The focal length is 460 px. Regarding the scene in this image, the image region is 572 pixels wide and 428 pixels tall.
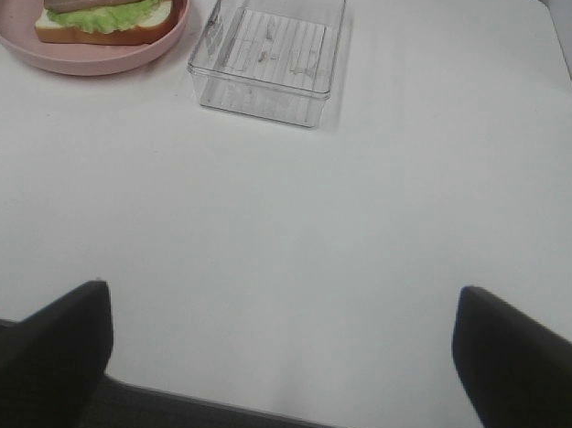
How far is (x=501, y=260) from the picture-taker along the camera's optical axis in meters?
0.386

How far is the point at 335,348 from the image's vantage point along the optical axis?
332 mm

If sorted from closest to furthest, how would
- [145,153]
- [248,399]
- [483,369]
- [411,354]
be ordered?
1. [483,369]
2. [248,399]
3. [411,354]
4. [145,153]

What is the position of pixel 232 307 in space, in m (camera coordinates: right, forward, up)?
(-0.039, 0.340, -0.069)

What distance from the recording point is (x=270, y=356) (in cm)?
32.4

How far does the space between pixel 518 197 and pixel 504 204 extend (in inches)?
0.68

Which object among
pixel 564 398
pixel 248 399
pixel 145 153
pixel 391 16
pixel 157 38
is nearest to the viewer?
pixel 564 398

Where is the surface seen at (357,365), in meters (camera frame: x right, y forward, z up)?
(0.050, 0.327, -0.106)

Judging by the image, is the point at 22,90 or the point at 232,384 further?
the point at 22,90

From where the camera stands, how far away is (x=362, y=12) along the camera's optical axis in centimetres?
55.2

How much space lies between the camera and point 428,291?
0.363 metres

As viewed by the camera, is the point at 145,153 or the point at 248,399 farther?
the point at 145,153

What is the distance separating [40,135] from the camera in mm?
403

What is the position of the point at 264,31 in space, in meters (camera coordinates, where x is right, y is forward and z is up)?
(-0.024, 0.515, 0.208)

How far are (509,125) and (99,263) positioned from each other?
1.353 ft

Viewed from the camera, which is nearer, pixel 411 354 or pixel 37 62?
pixel 411 354

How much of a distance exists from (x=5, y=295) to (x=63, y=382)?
276 mm

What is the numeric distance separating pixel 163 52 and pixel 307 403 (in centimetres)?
35.5

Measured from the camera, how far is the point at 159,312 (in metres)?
0.332

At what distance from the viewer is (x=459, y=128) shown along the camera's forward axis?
46.4cm

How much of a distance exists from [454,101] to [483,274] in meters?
0.202

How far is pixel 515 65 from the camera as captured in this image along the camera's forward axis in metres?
0.527

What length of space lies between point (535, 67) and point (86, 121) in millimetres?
493
